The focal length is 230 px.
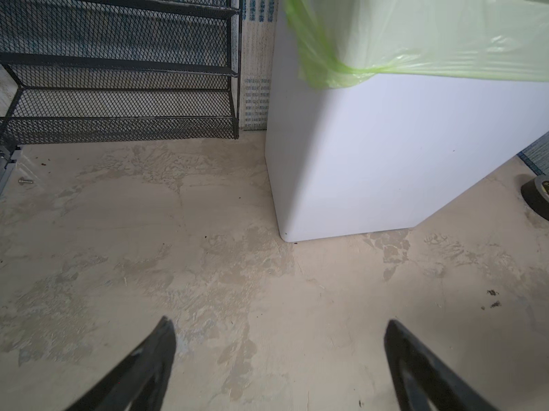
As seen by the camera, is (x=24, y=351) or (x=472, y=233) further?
(x=472, y=233)

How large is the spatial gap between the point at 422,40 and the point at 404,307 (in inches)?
13.39

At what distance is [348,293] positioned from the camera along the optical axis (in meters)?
0.350

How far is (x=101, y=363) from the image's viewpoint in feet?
0.897

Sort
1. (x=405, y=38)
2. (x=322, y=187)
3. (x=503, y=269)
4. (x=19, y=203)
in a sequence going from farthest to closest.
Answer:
(x=503, y=269) > (x=19, y=203) > (x=322, y=187) > (x=405, y=38)

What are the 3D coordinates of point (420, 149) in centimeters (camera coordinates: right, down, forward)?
(14.4, -5.2, 22.2)

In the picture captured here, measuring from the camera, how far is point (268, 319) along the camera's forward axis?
1.044 ft

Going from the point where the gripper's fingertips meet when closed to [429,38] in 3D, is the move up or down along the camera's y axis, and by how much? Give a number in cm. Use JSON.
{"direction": "up", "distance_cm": 14.2}

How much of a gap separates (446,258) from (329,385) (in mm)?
290

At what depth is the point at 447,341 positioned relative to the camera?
334mm

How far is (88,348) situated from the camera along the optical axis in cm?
27.9

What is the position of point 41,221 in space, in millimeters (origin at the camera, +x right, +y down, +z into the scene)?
(-341, 22, 347)

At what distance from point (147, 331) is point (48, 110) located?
373mm

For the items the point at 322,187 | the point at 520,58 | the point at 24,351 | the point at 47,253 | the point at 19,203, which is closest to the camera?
the point at 520,58

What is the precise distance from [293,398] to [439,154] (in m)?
0.306

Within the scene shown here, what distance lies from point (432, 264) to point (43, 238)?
606 mm

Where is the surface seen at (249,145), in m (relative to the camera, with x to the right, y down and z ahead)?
(-0.051, -0.120, 0.483)

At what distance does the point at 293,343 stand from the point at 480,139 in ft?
1.007

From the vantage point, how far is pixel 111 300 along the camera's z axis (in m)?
0.307

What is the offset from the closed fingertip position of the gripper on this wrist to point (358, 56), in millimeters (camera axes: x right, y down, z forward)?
(50, -134, 42)

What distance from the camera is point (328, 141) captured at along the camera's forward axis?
0.194 m

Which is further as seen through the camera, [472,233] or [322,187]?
[472,233]

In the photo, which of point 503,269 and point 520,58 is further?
point 503,269

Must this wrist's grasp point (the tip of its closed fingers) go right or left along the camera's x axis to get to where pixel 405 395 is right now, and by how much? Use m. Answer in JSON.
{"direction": "right", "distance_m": 0.045}

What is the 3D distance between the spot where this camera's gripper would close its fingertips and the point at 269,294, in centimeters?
25.0

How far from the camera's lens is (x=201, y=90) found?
42.0cm

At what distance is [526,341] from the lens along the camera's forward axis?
13.74 inches
